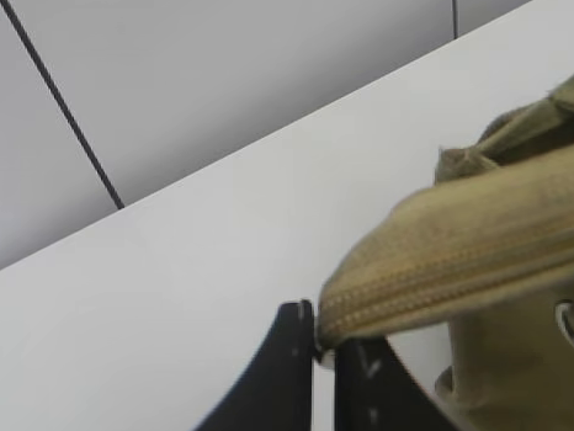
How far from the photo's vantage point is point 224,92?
0.524 metres

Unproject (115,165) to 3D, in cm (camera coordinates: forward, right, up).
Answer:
(50.7, -14.2, 4.1)

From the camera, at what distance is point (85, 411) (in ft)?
1.198

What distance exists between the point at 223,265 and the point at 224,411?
1.116ft

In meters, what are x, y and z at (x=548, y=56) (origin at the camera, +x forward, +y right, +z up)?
(0.504, 0.222, 0.135)

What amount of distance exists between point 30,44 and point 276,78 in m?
0.205

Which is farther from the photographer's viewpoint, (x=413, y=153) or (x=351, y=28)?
(x=351, y=28)

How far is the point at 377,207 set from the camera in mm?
423

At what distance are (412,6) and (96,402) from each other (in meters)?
0.445

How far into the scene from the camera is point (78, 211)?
50.8 cm

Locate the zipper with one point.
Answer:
(495, 251)

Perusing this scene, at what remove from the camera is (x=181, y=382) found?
1.189 ft

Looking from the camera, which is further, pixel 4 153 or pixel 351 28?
pixel 351 28

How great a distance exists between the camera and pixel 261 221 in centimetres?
44.2

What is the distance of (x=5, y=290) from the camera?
456 millimetres

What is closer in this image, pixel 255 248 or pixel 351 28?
pixel 255 248

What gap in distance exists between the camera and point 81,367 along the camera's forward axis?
388 millimetres

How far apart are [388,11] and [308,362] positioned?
0.532m
